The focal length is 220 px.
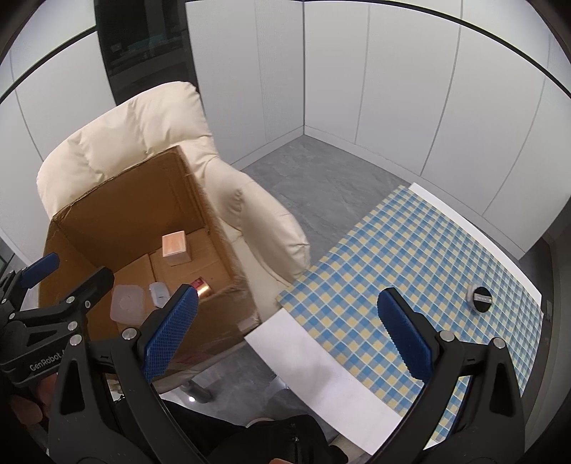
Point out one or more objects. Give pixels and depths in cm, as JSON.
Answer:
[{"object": "table", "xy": [410, 257], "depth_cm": 37.2}]

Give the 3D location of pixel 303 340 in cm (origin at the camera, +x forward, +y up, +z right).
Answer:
(29.3, -17.2, 2.6)

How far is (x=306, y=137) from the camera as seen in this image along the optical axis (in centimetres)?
153.7

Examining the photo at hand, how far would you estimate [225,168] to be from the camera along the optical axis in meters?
0.451

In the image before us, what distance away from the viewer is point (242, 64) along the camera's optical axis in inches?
34.19

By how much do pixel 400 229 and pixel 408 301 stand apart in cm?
15.8

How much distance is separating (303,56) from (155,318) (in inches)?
59.93

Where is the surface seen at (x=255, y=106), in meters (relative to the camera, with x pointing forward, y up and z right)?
(1.102, 0.667, -0.173)

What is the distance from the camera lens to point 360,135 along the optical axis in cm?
124.3

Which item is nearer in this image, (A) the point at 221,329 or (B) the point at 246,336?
(A) the point at 221,329

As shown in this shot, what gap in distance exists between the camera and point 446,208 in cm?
45.0

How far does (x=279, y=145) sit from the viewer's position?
4.739 ft

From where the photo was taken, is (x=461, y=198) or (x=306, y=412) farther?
(x=461, y=198)

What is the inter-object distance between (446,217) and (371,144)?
0.944 meters

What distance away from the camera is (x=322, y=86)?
1.185 metres

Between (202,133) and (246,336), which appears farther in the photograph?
(202,133)

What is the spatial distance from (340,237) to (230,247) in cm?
81.3

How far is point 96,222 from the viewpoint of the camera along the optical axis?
0.972 feet
